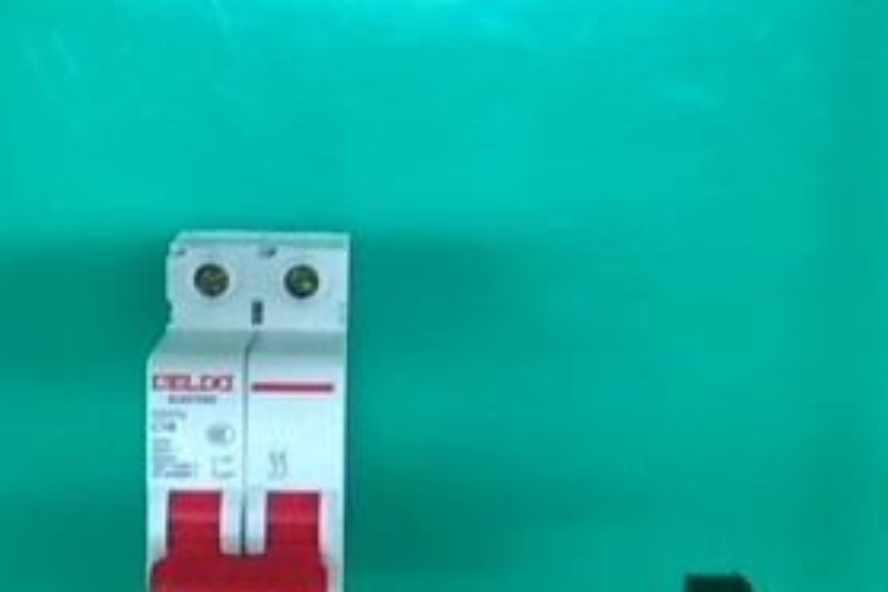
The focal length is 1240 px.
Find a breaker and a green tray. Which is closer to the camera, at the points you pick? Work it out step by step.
Breaker: at (249, 358), depth ≈ 22.9 cm
Green tray: at (673, 77), depth ≈ 28.5 cm
Compare the depths: 22.9 < 28.5
Closer to the camera: breaker
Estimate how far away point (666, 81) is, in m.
0.28
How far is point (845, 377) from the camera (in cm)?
29.0
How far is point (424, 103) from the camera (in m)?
0.28
